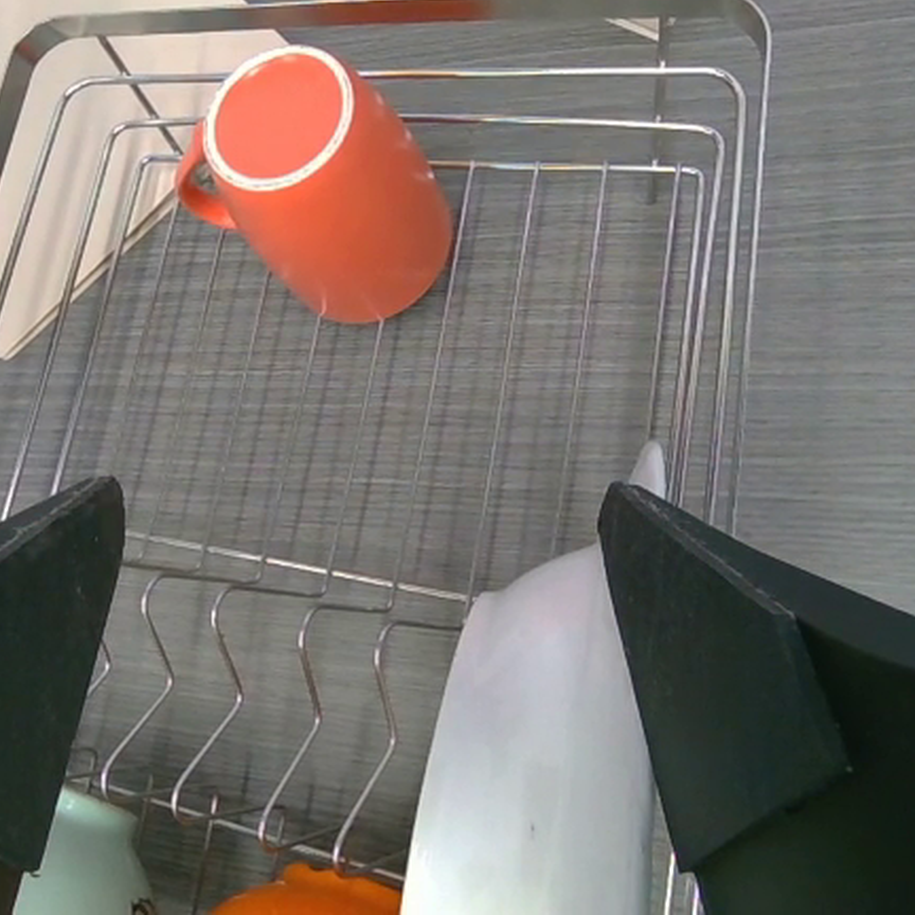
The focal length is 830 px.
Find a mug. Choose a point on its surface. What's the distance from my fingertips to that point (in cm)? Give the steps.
Where the fingertips would meet: at (356, 506), depth ~ 14.9 cm
Mug: at (337, 185), depth ~ 28.7 cm
Forward = object depth - fingertip depth = 28.7 - 14.9 = 13.8 cm
Right of the fingertips ~ -0.9 cm
Down from the fingertips ~ -9.4 cm
Straight-line distance = sqrt(forward**2 + right**2 + down**2) = sqrt(13.8**2 + (-0.9)**2 + (-9.4)**2) = 16.7 cm
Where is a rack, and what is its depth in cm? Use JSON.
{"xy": [390, 15], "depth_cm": 31.5}
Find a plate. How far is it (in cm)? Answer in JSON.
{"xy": [539, 746], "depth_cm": 16.3}
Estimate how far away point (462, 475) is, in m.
0.369
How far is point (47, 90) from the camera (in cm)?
49.2
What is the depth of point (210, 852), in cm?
35.8
